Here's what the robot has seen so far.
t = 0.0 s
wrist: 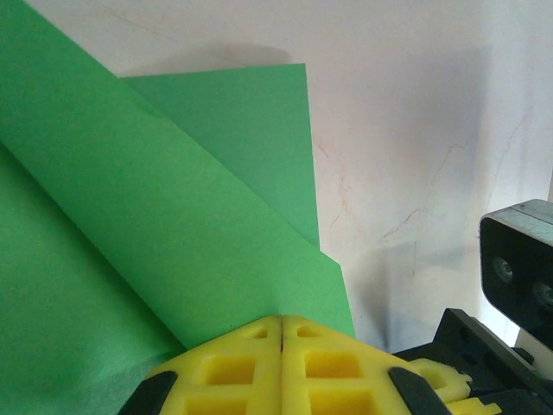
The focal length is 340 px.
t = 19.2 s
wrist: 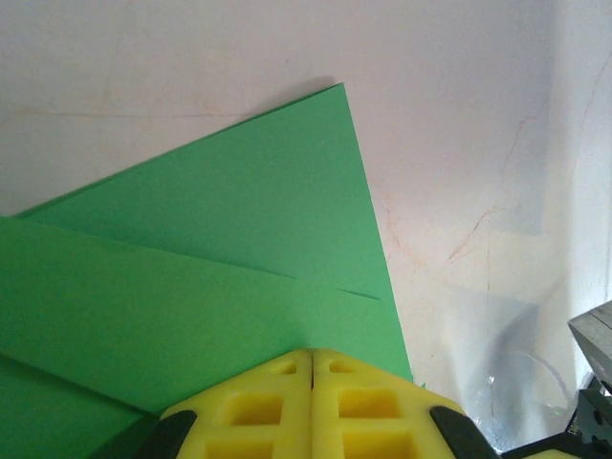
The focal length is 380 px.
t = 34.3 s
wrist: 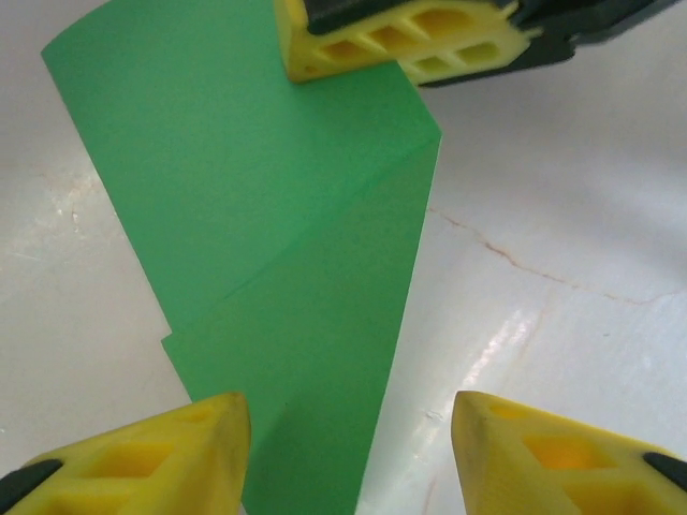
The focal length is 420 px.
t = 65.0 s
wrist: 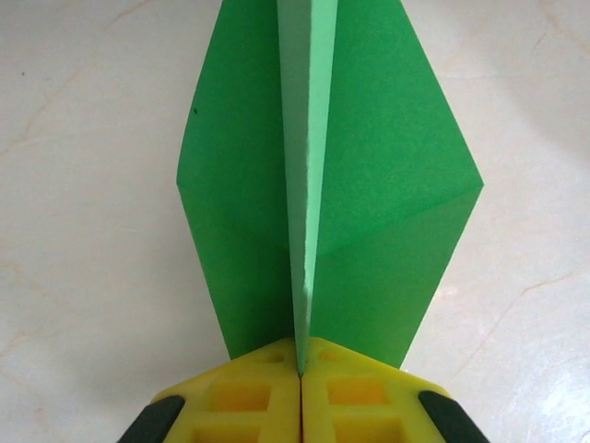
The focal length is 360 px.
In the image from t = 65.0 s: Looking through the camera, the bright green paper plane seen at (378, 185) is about 7.3 centimeters away.
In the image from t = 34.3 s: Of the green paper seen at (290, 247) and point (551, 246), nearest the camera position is the green paper seen at (290, 247).
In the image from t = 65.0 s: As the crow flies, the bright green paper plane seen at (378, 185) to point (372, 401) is 4.3 centimeters.
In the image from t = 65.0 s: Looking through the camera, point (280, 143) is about 7.4 centimeters away.
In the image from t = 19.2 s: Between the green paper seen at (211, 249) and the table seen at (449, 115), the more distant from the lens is the table.
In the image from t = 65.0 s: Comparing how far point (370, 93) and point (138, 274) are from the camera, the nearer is point (370, 93).
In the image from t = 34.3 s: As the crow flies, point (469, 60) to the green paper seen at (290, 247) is 7.0 centimeters.
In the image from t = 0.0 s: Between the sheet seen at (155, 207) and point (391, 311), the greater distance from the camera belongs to point (391, 311).
